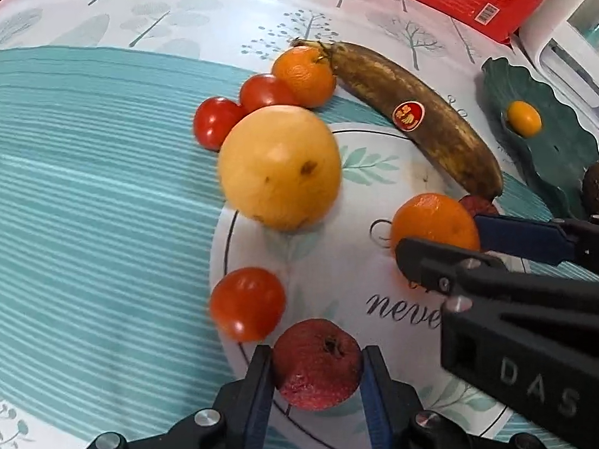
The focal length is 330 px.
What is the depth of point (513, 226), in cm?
13.4
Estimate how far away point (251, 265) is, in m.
0.148
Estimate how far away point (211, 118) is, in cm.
14.4
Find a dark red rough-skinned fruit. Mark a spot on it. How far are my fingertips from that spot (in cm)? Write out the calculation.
Where the fingertips would meet: pixel (311, 358), depth ≈ 13.1 cm
Dark red rough-skinned fruit: pixel (315, 358), depth ≈ 10.3 cm
Ahead = object depth − fingertip depth = 10.3 − 13.1 = -2.8 cm
Right of the fingertips ≈ 0.1 cm
Down from the fingertips ≈ -0.7 cm
Total distance = √(ahead² + right² + down²) = √((-2.8)² + 0.1² + (-0.7)²) = 2.9 cm
